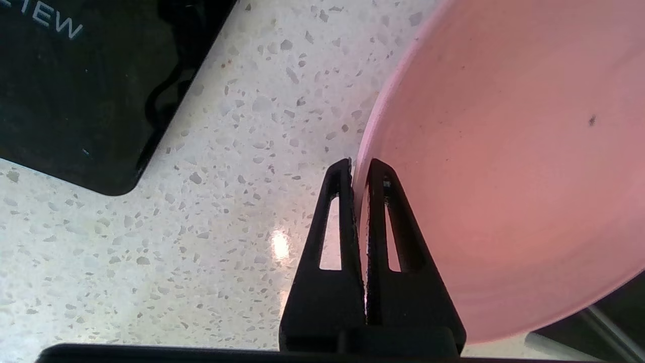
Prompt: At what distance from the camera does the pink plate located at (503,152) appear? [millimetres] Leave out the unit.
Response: 158

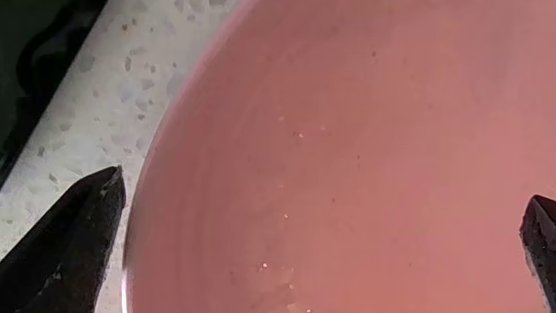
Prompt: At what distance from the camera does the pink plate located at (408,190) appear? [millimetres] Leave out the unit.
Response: 146

